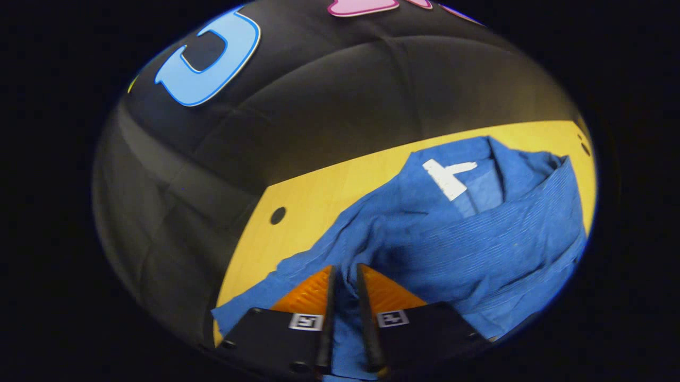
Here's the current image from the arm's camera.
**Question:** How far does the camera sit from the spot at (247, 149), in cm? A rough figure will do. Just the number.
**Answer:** 37

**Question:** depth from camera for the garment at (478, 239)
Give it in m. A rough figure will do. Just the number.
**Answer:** 0.14

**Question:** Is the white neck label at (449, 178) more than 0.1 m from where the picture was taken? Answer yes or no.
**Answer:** yes

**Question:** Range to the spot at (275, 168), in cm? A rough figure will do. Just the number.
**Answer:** 43

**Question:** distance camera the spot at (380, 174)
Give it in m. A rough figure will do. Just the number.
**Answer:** 0.31

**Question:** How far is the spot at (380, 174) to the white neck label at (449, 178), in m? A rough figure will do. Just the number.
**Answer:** 0.13

